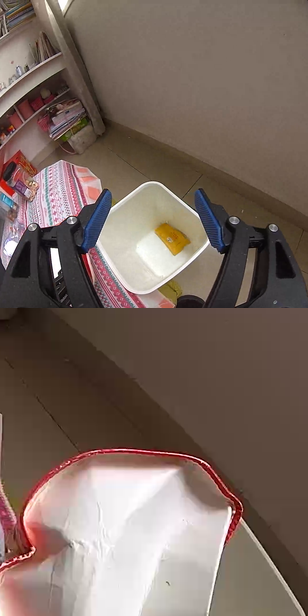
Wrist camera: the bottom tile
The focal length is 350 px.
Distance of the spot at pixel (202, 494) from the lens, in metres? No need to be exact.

The depth is 0.10 m.

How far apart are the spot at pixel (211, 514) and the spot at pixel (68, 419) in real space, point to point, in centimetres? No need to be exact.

Close to 71 cm.

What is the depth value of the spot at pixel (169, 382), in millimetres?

Its depth is about 724 mm.

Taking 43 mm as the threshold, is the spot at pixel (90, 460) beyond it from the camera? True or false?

True

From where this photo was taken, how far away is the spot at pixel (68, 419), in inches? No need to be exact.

The depth is 30 in.

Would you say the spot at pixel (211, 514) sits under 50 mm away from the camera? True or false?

False

